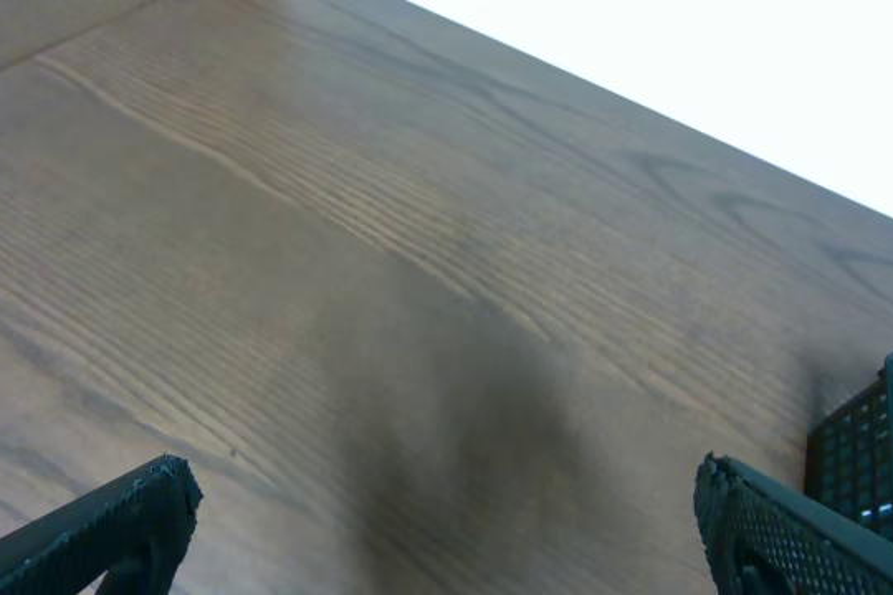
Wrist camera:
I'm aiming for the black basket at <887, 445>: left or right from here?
right
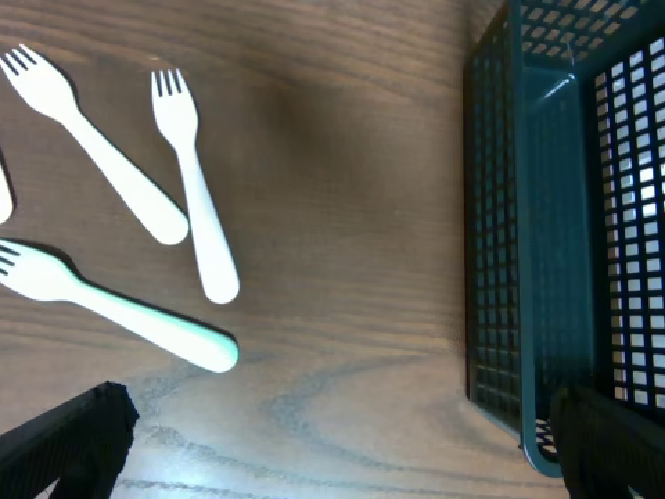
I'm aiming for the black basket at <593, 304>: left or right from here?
right
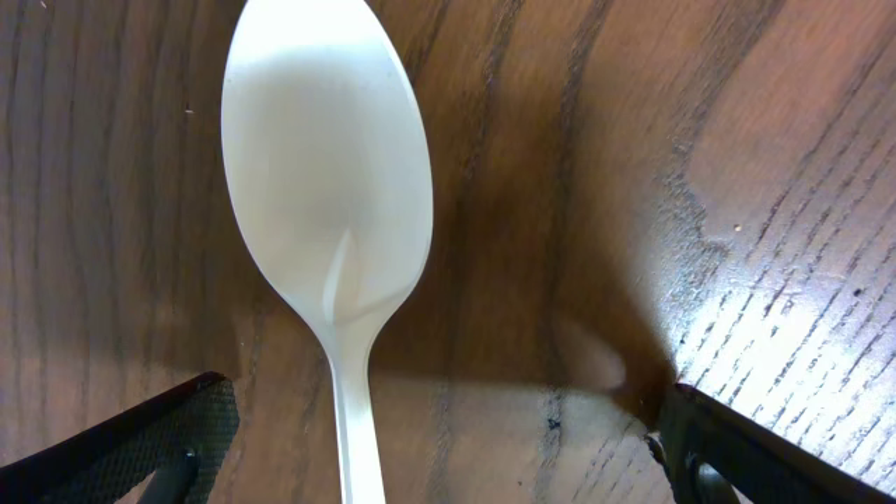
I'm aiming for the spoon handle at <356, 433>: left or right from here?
left
